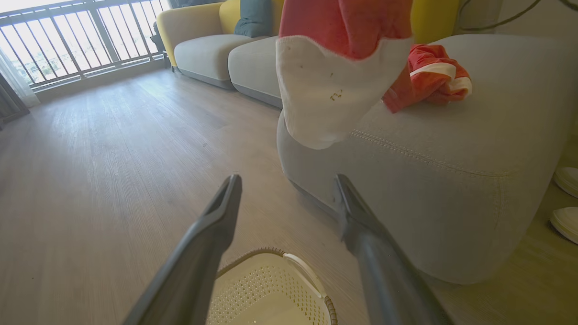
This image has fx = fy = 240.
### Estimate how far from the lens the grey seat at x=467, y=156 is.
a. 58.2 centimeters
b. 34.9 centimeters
b

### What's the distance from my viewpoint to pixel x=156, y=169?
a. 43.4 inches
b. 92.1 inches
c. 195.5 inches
a

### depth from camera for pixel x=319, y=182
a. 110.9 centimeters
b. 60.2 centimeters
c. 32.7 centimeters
b

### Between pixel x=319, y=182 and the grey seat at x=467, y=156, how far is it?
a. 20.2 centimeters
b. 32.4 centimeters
b

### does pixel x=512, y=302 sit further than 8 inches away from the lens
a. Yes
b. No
a

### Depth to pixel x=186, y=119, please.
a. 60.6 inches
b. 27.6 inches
a

